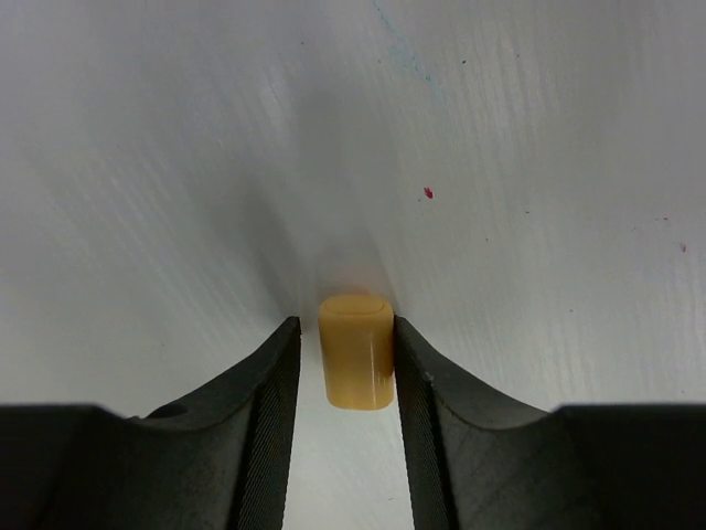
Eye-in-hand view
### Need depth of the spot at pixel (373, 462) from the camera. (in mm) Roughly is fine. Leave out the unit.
183

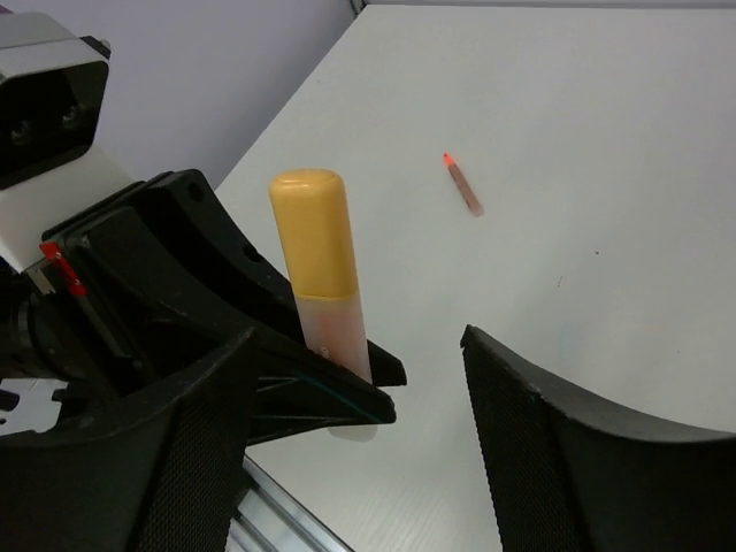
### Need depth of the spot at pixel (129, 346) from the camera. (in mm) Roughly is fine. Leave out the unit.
152

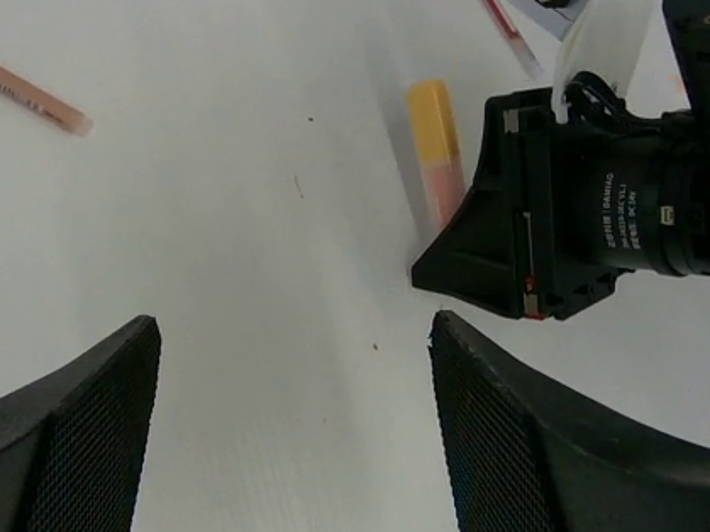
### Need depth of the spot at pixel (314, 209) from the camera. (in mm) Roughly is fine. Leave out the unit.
372

